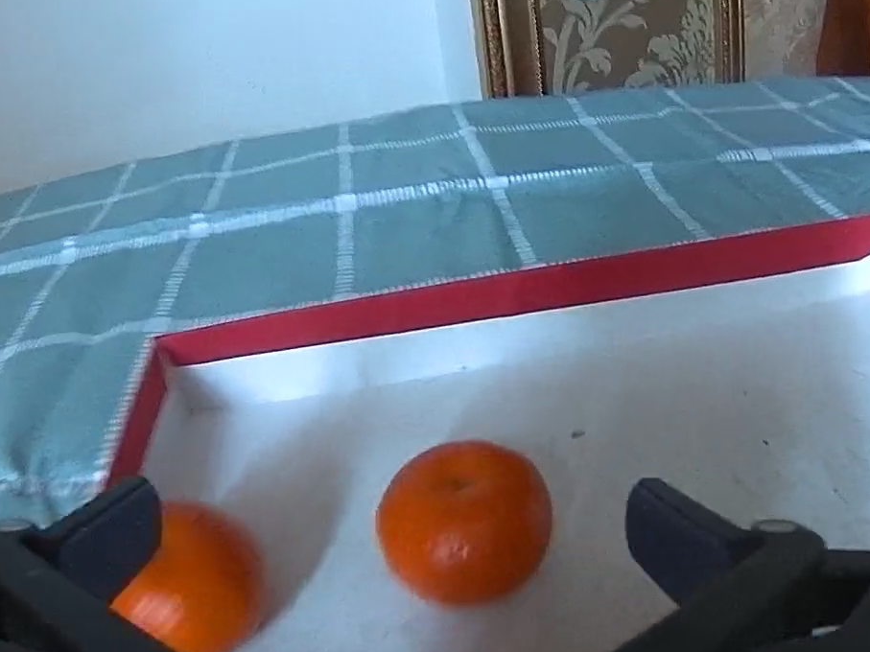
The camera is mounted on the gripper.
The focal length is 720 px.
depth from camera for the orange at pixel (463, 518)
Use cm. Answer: 16.4
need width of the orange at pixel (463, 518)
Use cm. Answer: 4.4
